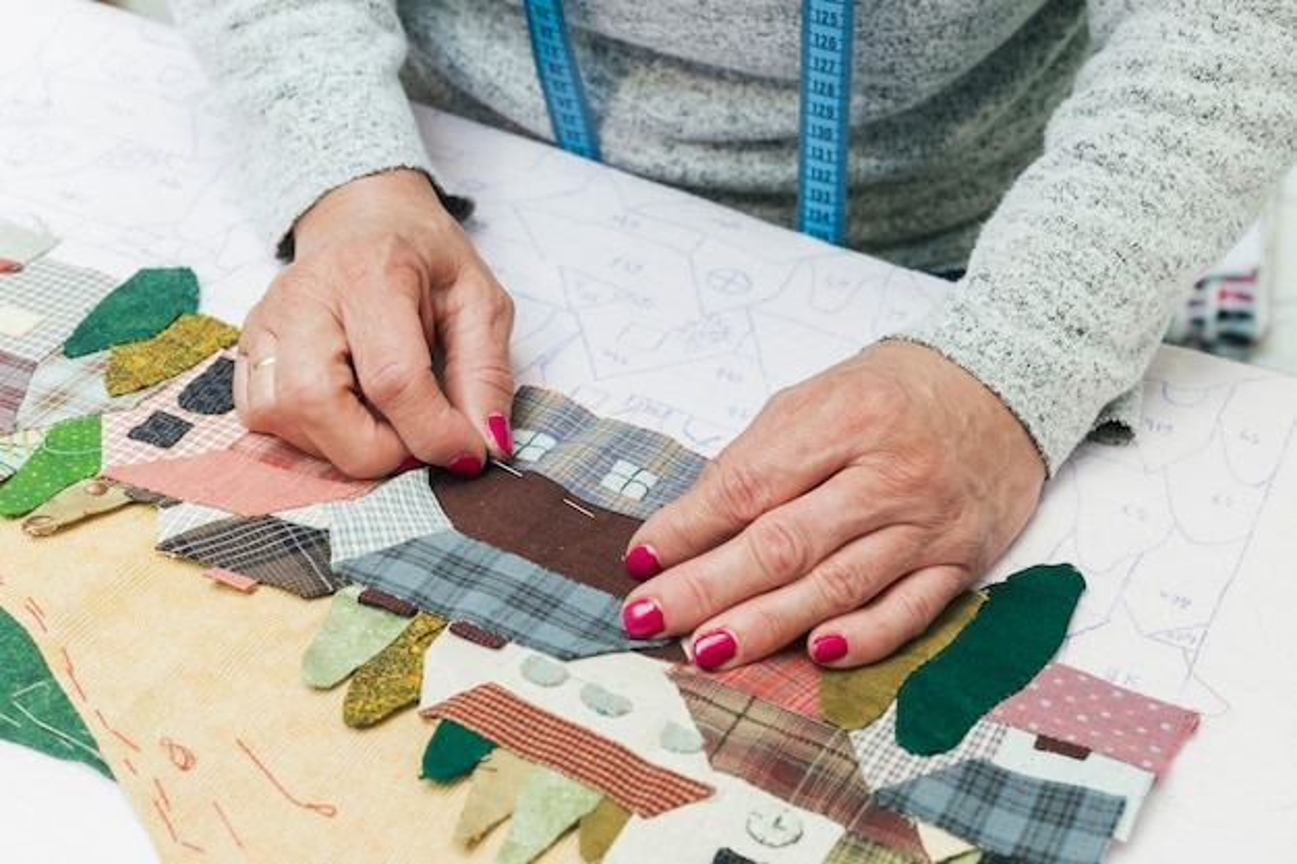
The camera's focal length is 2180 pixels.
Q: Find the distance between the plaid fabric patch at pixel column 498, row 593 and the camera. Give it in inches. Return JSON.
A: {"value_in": 31.5}
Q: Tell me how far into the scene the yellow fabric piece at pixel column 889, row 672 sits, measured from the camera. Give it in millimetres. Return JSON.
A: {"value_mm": 778}
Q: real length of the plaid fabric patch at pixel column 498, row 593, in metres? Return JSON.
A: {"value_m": 0.124}
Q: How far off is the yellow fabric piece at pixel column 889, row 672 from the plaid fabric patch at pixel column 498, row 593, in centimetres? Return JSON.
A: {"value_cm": 14.5}
